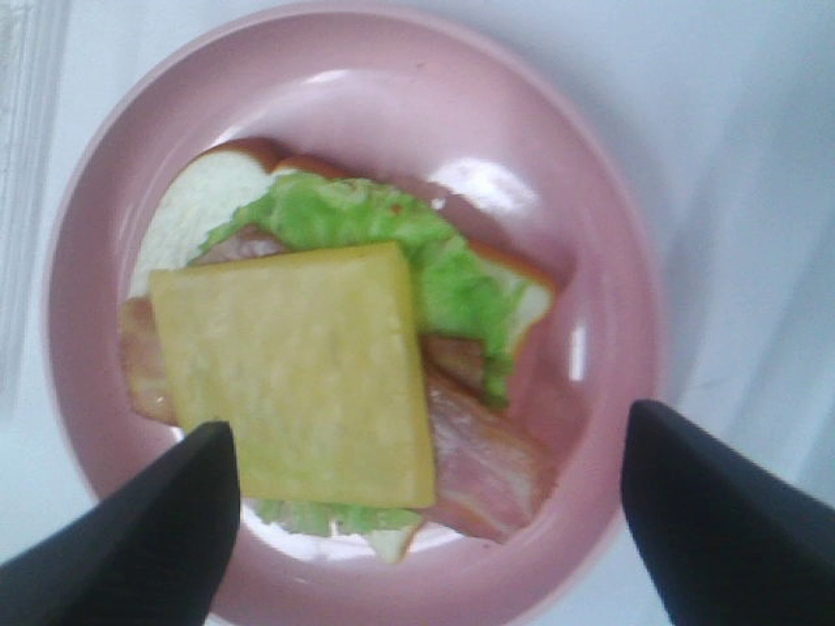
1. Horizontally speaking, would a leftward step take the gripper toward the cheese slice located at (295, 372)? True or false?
true
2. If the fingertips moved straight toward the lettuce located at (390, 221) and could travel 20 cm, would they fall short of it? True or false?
false
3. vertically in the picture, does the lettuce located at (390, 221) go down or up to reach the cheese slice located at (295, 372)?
down
